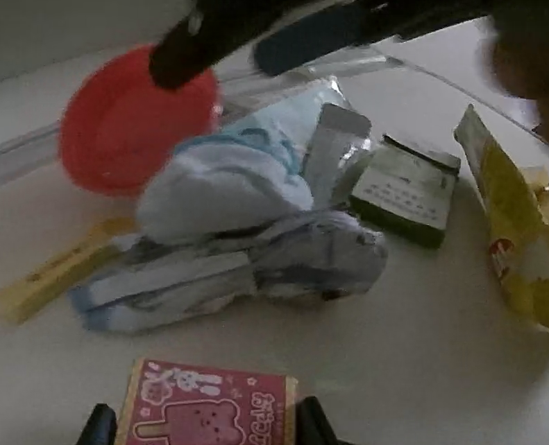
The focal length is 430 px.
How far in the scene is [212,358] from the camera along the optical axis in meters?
0.151

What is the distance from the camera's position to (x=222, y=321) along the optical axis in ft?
0.541

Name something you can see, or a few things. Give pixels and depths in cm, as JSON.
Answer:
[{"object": "pink ice-pop box", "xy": [207, 440], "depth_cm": 9.7}, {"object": "dark green packet", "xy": [405, 188], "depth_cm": 23.8}, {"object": "torn yellow bag", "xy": [523, 229], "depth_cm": 17.6}, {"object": "bowl", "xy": [135, 126], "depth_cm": 19.7}, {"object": "yellow stick wrapper", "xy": [58, 271], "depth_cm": 16.2}, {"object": "crumpled grey-blue wrapper", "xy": [239, 277], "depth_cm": 15.6}]

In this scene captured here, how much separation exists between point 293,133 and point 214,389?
0.152 metres

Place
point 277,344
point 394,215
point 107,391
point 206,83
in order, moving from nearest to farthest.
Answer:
point 107,391 < point 277,344 < point 206,83 < point 394,215

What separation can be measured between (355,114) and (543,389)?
16.9 cm

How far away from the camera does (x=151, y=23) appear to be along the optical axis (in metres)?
0.445

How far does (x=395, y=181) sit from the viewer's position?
242 mm

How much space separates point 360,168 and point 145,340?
0.512 feet

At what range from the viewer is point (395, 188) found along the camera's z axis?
0.775 ft

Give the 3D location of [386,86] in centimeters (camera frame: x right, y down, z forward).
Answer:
(11.3, -13.7, 40.0)

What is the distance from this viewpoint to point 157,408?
102 millimetres

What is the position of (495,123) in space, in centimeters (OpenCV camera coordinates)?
(22.8, -11.1, 39.0)

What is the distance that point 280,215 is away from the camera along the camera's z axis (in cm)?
15.4

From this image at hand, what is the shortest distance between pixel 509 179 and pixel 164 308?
173mm

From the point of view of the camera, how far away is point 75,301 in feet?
0.488

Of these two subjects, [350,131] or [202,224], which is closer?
[202,224]

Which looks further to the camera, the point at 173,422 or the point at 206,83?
the point at 206,83
